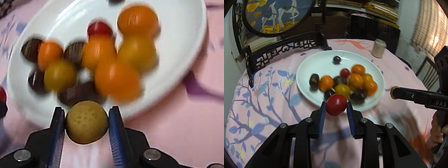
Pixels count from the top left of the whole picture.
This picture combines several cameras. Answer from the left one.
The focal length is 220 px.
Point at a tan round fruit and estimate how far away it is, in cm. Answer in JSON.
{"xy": [86, 121], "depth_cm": 11.5}
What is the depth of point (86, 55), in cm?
21.3
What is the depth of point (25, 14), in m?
0.451
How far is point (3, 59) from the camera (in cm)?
37.9
